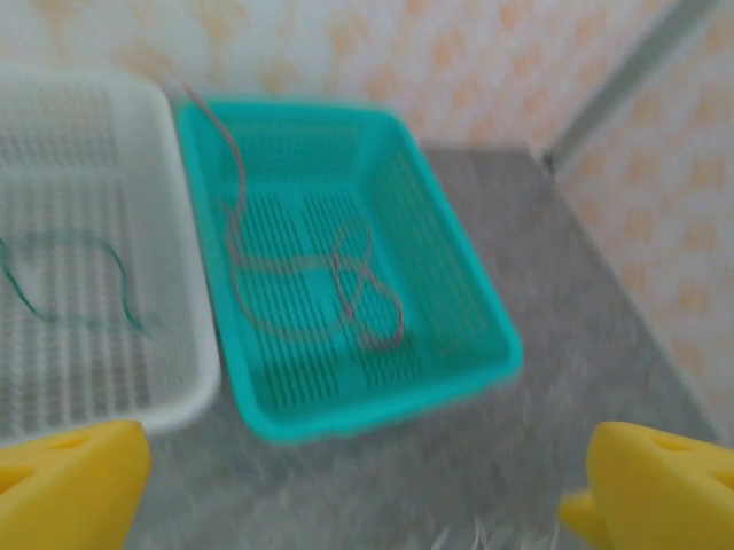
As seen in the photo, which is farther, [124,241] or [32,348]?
[124,241]

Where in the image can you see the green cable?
(124,279)

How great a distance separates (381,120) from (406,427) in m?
0.353

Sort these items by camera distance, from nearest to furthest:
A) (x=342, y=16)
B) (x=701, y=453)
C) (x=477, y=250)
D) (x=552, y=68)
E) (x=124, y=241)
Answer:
(x=701, y=453)
(x=124, y=241)
(x=342, y=16)
(x=477, y=250)
(x=552, y=68)

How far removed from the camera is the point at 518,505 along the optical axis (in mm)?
447

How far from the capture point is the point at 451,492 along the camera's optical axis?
1.413 feet

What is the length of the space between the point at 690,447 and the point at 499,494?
16.62 inches

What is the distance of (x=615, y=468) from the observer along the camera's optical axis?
0.086 meters

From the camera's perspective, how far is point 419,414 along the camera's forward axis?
46.3cm

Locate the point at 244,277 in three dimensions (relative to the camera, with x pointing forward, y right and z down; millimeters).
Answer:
(476, -123, 2)

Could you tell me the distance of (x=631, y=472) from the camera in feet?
0.265

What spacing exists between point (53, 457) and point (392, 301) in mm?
458

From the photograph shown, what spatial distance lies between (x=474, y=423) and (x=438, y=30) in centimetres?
46.6

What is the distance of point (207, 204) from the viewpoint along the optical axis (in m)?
0.387

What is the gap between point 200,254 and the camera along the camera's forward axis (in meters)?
0.357

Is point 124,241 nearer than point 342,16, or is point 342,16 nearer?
point 124,241

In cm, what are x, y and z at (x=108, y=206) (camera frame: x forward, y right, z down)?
(46.7, -26.4, -7.2)

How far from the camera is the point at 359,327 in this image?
491mm
